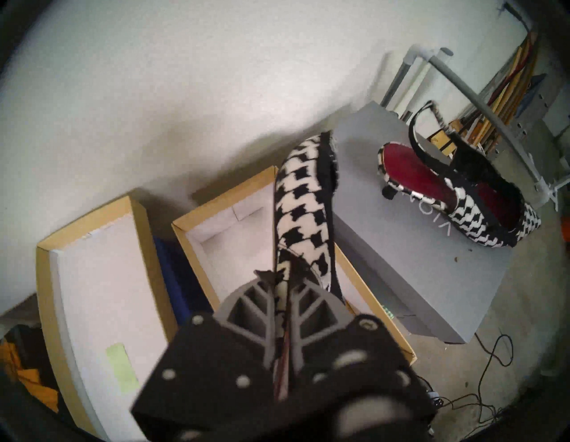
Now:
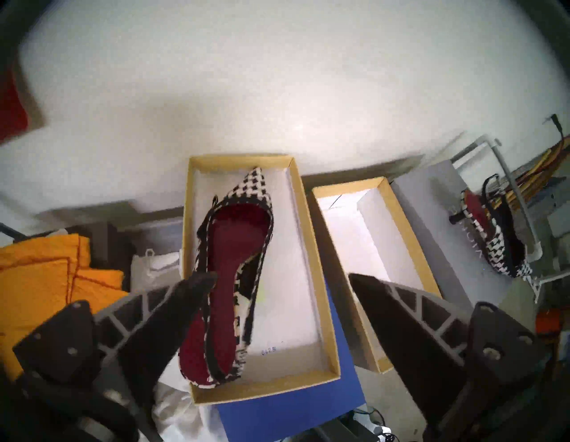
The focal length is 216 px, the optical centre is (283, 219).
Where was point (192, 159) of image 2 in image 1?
[41, 244]
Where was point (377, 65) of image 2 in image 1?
[114, 46]
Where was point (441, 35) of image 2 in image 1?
out of view
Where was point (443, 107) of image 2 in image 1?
[316, 33]
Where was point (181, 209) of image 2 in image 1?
hidden
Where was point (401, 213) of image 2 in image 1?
hidden
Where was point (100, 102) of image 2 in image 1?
out of view
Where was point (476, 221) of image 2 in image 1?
[415, 193]
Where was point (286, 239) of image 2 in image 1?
[146, 305]
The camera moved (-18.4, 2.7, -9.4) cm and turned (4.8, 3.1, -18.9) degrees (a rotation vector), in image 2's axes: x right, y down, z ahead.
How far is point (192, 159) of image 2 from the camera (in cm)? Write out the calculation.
Same point in image 1: (41, 244)
Lens distortion: too large to triangulate
Estimated depth ≈ 28.0 cm
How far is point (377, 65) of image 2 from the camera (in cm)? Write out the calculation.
Same point in image 1: (114, 46)
Lens distortion: too large to triangulate
Estimated depth ≈ 21.4 cm
